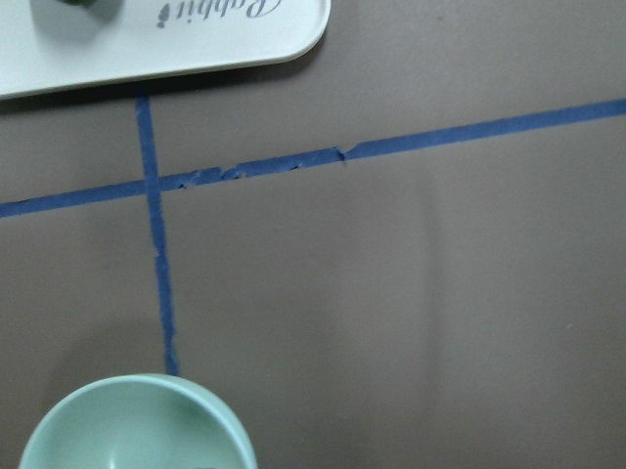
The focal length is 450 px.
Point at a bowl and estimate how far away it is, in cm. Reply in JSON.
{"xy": [133, 420], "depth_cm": 29.0}
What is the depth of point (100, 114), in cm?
31.3
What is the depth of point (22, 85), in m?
0.312
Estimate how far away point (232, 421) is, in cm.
24.8
